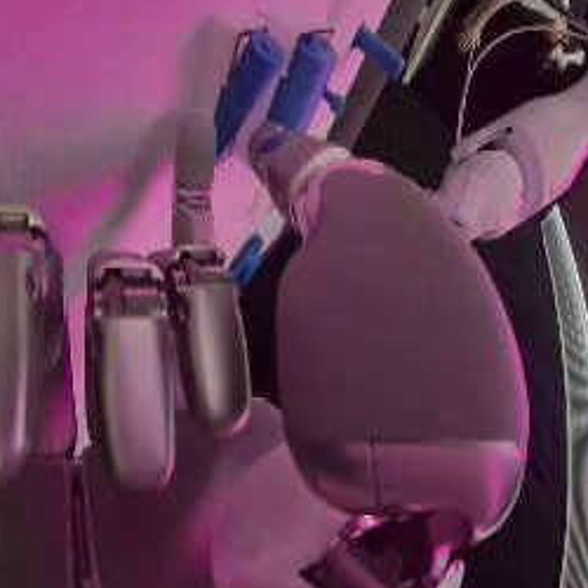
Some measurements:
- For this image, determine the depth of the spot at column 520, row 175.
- 32.8 cm
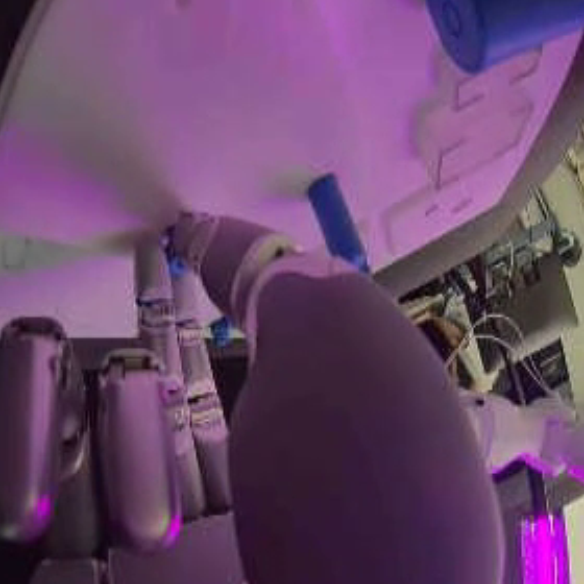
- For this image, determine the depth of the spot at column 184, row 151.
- 9.8 cm
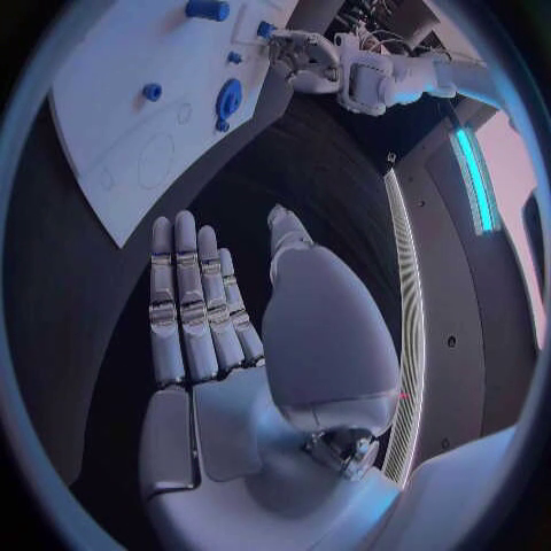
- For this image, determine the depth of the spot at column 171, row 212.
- 26.7 cm
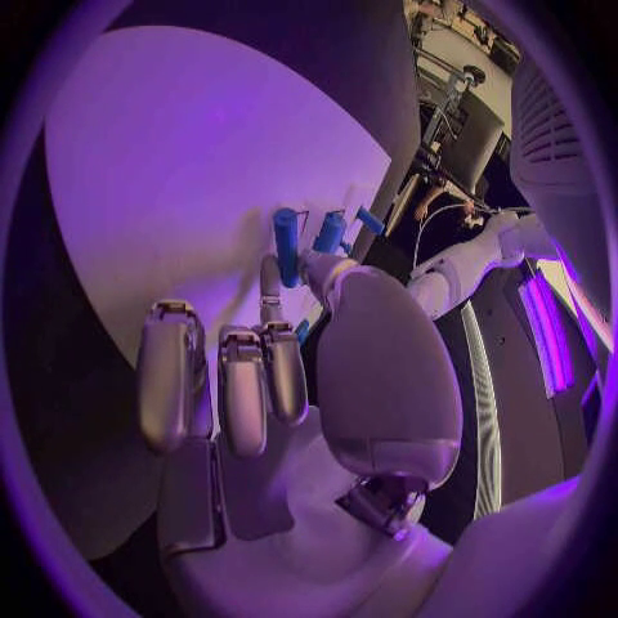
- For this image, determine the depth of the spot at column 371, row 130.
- 14.4 cm
